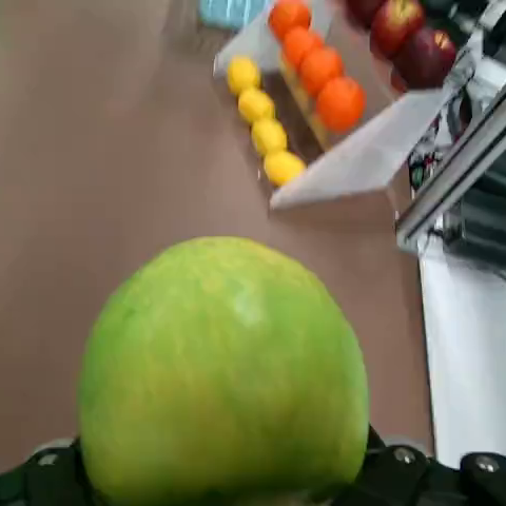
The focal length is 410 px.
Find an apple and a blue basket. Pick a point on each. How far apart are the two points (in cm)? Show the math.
Apple: at (424, 60), depth ~ 54.2 cm
Blue basket: at (230, 15), depth ~ 86.8 cm
Offset in the image plane ~ 37.9 cm
Depth offset = 86.8 - 54.2 = 32.6 cm
Distance = sqrt(offset in the image plane**2 + depth offset**2) = sqrt(37.9**2 + 32.6**2) = 50.0 cm
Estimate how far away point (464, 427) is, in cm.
56.0
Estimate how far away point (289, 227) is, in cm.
66.5
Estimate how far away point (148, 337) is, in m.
0.085
